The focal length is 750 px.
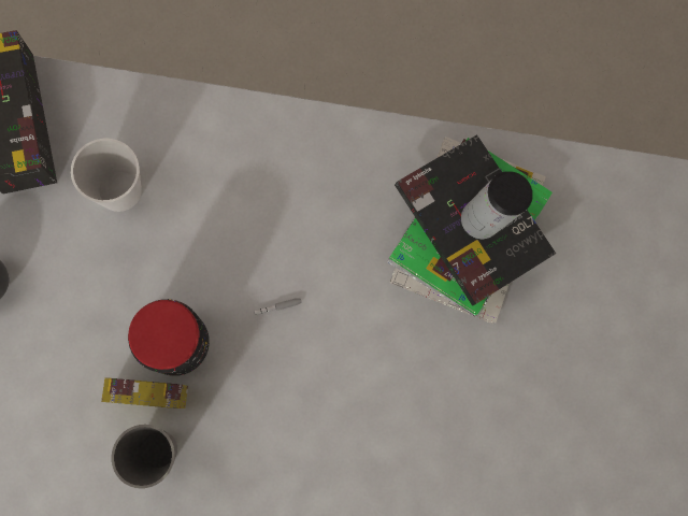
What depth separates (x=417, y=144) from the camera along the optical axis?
1.068 metres

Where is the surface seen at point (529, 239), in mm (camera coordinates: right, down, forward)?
(245, -25, 1000)

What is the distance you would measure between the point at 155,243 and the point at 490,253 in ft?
1.463

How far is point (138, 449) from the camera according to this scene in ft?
3.086

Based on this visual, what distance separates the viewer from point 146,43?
1865mm

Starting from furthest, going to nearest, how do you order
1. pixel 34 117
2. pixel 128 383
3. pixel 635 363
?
pixel 635 363, pixel 34 117, pixel 128 383

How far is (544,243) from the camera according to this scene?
1001 mm

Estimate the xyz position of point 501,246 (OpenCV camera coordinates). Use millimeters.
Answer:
(207, -15, 995)

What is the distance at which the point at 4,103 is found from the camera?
0.950 metres

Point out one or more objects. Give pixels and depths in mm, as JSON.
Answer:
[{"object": "cup", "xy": [108, 174], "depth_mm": 1013}, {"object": "plug", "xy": [280, 305], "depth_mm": 996}, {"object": "box", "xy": [144, 392], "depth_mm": 898}]

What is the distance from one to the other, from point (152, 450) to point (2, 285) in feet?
0.915

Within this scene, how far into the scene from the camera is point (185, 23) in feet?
6.186

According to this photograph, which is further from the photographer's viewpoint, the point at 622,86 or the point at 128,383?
the point at 622,86

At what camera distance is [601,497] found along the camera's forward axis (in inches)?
39.31

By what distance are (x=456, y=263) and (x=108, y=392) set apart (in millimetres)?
463

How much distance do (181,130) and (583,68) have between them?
4.245 ft

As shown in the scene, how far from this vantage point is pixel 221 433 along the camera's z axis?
968 mm

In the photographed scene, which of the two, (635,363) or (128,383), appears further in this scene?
(635,363)
